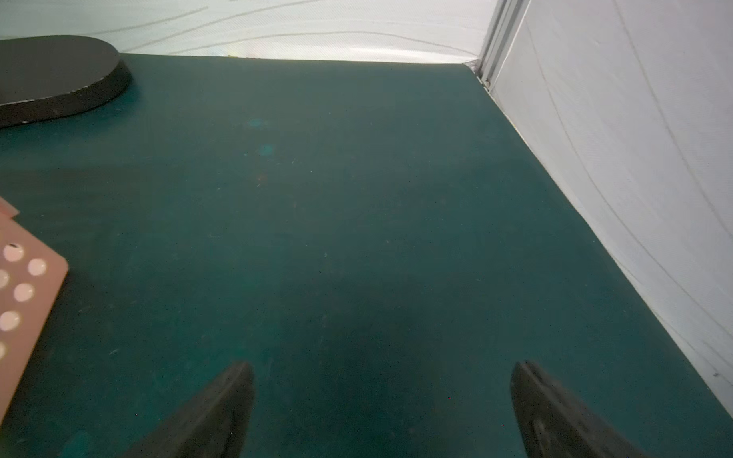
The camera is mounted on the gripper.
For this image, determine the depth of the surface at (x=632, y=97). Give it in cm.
25.2 cm.
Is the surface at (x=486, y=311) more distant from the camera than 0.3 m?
No.
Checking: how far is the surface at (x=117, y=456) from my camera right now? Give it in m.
0.139 m.
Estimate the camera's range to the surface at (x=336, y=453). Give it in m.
0.147 m.
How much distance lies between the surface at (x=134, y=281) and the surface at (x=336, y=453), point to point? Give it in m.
0.165 m.
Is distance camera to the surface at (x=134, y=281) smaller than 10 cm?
No.
